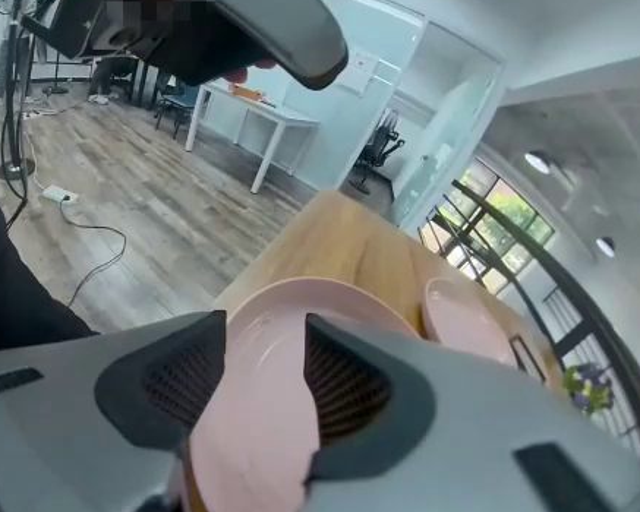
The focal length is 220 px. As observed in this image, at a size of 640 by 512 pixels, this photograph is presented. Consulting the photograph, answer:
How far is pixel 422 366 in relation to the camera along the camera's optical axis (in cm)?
7.2

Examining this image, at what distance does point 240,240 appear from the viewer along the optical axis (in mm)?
1398

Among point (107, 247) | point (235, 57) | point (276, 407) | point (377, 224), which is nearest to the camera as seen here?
point (235, 57)

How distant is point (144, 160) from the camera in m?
1.379

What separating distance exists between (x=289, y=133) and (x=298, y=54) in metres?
2.775

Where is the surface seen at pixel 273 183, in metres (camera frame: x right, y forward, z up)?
(-0.486, 2.242, 0.772)

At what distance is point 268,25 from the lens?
56 millimetres

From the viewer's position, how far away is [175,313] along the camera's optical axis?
2.787 ft

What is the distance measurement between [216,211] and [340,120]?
1771 millimetres

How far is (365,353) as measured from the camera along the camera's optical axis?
0.269 ft

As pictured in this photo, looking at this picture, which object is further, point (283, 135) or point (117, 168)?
point (283, 135)

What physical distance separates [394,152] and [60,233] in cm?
540.4

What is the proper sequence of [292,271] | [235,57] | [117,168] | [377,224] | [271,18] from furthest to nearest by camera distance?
[117,168], [377,224], [292,271], [235,57], [271,18]

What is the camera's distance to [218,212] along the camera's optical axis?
1.466 meters

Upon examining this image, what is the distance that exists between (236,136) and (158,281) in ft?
8.107

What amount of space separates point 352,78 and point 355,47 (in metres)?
0.353

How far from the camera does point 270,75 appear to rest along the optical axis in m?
2.069

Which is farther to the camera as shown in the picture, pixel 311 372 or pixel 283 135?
pixel 283 135

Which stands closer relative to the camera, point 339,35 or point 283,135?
point 339,35

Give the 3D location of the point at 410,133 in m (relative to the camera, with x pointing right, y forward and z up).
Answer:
(2.053, 4.275, 2.485)

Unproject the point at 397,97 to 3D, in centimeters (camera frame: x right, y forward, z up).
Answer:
(175.7, 383.7, 310.9)

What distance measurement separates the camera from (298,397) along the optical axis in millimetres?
180

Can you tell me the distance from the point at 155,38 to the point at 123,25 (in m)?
0.029
